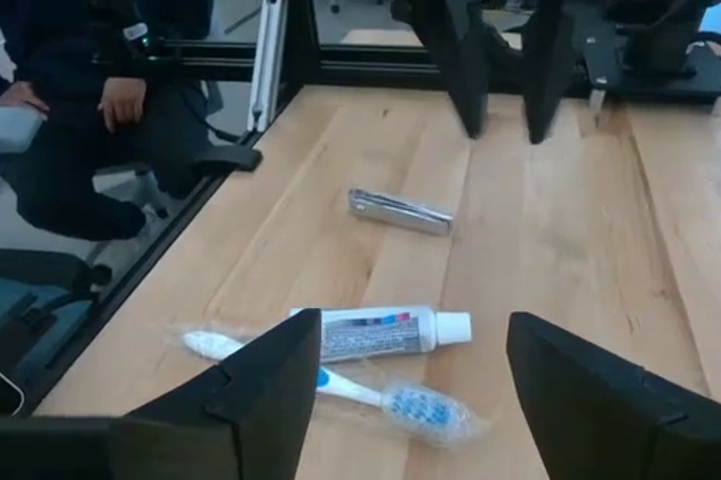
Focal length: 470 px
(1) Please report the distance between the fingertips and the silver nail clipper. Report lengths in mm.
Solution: My estimate: 222 millimeters.
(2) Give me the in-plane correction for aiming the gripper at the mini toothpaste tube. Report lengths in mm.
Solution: 11 millimeters to the left and 73 millimeters down, then it's aligned.
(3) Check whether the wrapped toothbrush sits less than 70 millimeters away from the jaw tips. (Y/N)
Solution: N.
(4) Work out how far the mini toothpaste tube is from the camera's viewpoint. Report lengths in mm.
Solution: Close to 245 millimeters.
